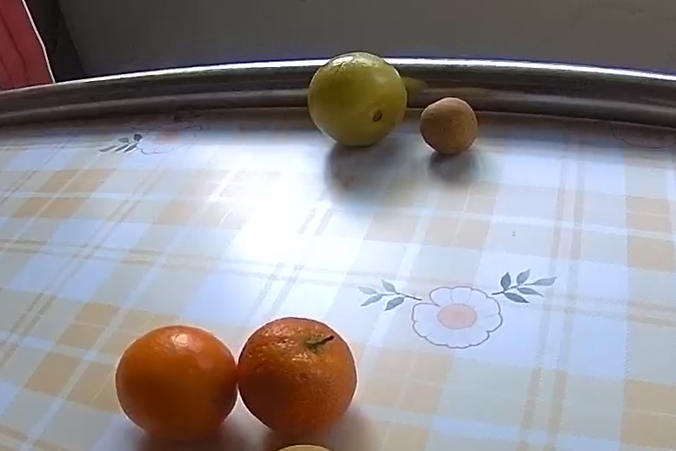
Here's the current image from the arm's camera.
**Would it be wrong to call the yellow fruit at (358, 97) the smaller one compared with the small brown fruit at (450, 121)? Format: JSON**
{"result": "yes"}

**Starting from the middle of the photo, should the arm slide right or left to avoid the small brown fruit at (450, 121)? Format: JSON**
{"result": "left"}

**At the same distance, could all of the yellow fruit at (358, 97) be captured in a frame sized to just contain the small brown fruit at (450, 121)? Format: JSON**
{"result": "no"}

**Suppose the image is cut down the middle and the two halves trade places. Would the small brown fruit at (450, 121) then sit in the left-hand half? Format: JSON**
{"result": "yes"}

